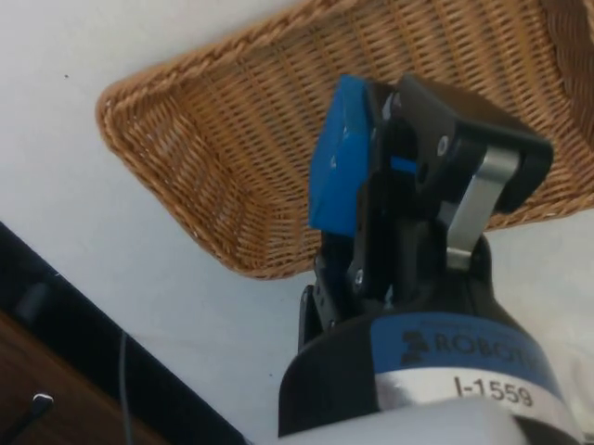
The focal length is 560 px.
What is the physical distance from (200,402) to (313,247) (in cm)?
43.9

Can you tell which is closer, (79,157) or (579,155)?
(579,155)

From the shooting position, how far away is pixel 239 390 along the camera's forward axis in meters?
0.707

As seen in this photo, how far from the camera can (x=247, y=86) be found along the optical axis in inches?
15.06

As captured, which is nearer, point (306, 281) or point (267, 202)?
point (267, 202)

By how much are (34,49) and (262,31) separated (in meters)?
0.202

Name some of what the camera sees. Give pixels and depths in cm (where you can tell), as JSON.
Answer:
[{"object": "blue block", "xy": [337, 157]}, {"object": "wicker basket", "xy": [224, 139], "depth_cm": 41.5}]

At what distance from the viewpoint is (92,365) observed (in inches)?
33.41

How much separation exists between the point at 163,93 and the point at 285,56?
3.36 inches

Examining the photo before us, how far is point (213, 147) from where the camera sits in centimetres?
42.1

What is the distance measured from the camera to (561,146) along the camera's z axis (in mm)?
364

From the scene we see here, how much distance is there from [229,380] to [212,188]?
343 mm

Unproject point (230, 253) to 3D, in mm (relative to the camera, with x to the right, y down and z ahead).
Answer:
(-54, 17, 440)

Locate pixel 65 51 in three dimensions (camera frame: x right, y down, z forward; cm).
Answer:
(-16.6, -12.8, 40.4)

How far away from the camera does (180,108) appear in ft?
1.316

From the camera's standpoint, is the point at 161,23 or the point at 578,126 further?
the point at 161,23

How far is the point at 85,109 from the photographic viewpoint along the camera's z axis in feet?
1.435

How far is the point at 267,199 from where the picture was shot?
45.2 cm
